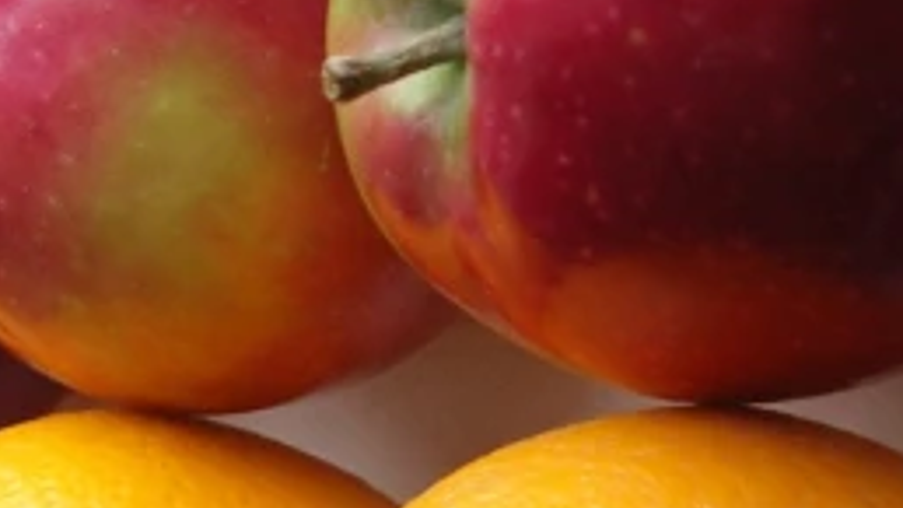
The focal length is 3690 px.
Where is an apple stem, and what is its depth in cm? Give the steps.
Position in the image: (397, 61)
Edge pixels: (327, 89), (467, 33)
Size in the image = √((467 − 327)² + (89 − 33)²) = 151 px
Real size ≈ 1.3 cm
Depth = focal length × real size ÷ size in the image = 3690 × 1.3 ÷ 151 = 31.8 cm
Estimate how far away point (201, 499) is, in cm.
36.2
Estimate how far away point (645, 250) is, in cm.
31.3
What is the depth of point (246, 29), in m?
0.358
